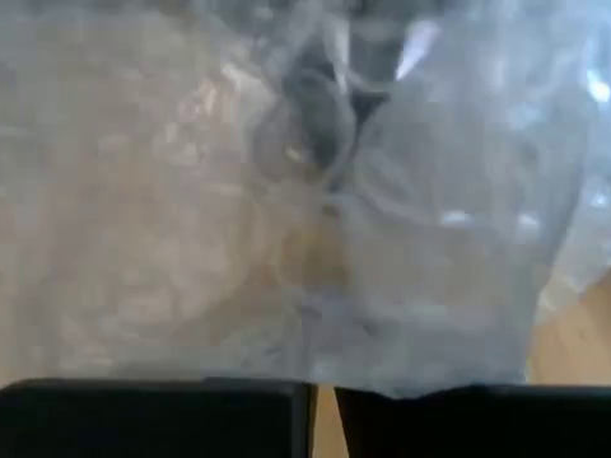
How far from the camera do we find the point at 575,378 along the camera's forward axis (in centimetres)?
18.6

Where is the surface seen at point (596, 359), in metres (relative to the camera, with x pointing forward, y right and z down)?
(0.193, 0.133, 0.060)

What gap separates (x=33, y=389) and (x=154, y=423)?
0.48 inches

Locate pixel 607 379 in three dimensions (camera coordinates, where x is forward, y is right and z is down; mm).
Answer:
(187, 133, 67)

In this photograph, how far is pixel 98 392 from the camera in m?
0.036

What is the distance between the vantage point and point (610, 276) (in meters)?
0.230

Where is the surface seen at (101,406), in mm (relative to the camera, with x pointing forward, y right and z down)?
(36, -19, 16)

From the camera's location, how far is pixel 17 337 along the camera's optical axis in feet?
0.586

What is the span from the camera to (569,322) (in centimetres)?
20.6

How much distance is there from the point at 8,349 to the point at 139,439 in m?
0.183

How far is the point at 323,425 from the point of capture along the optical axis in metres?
0.162

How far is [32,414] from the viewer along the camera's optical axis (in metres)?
0.037

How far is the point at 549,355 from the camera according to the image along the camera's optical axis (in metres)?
0.193

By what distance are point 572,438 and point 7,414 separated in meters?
0.051

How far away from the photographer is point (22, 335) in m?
0.180
